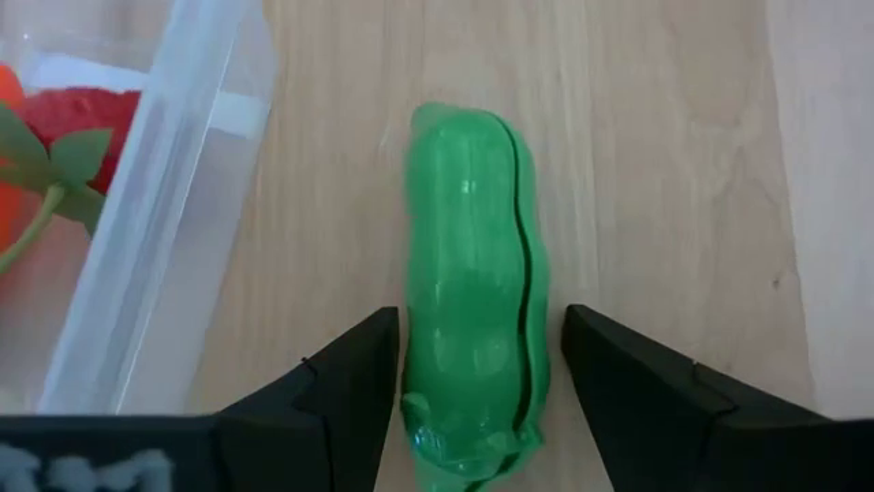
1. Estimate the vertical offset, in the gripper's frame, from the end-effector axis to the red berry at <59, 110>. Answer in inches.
Move the gripper 2.0 inches up.
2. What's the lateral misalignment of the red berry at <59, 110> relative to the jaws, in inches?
3.8 inches left.
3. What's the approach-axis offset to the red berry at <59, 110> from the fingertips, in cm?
Approx. 0.6 centimeters.
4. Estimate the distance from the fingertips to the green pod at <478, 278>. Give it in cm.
I'd put it at 2.8 centimeters.
